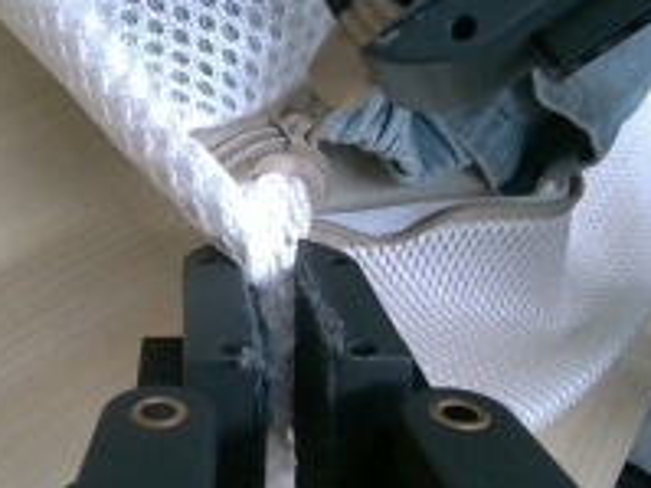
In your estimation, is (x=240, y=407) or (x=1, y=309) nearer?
(x=240, y=407)

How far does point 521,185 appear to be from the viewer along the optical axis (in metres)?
0.256

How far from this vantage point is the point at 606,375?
0.285 metres

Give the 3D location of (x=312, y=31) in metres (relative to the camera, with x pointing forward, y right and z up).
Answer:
(0.142, -0.003, 0.042)

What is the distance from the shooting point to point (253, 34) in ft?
0.451

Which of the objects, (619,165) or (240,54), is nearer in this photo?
(240,54)

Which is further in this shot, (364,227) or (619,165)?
(619,165)

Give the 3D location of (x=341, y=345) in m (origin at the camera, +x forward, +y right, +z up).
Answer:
(0.080, 0.001, -0.011)

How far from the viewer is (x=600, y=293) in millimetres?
281

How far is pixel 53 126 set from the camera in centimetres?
16.7

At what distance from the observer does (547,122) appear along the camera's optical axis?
9.93 inches

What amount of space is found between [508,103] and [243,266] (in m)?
0.166

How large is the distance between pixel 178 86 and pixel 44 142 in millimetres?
59

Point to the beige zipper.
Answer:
[361, 171]

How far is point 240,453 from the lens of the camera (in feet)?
0.249

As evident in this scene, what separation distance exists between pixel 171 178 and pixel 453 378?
0.470ft

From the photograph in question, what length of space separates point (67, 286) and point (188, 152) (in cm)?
7.0

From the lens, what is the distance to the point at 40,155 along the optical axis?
161mm
